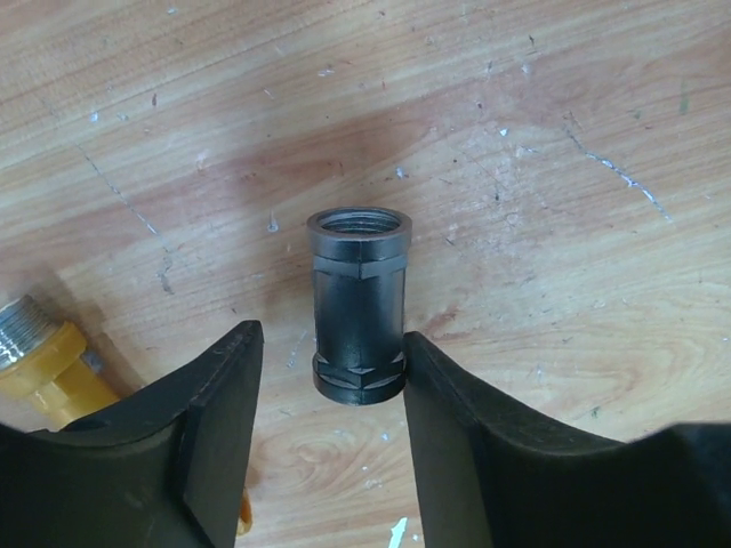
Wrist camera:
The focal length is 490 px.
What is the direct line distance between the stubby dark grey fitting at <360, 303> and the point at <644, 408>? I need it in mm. Just about 118 mm.
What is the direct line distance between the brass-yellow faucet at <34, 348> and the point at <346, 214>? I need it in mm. Just about 97 mm.
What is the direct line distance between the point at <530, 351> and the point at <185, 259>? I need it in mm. Just about 113 mm.
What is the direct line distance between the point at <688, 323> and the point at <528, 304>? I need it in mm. Just about 52 mm.
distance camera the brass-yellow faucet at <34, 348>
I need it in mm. It's about 133 mm away.
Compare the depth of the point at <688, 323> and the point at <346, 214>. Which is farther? The more distant is the point at <688, 323>.
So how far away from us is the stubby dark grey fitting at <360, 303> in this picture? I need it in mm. I'd say 119 mm.
